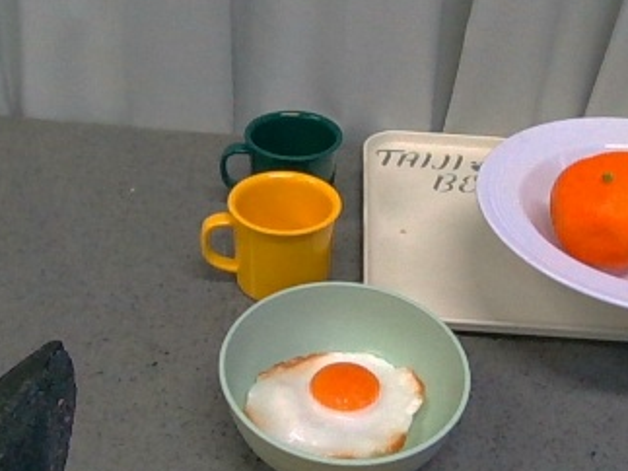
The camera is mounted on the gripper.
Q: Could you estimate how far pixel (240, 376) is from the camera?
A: 434 mm
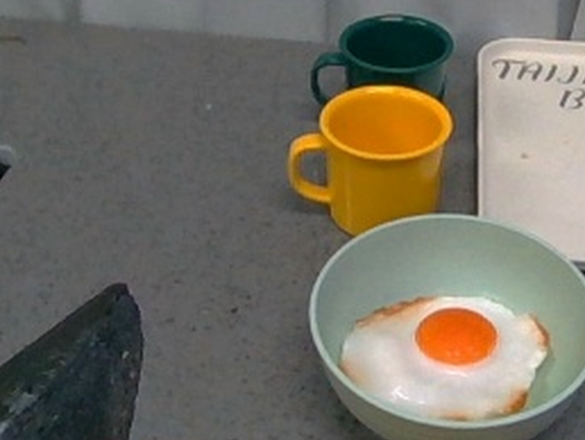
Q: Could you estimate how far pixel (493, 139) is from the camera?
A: 628 mm
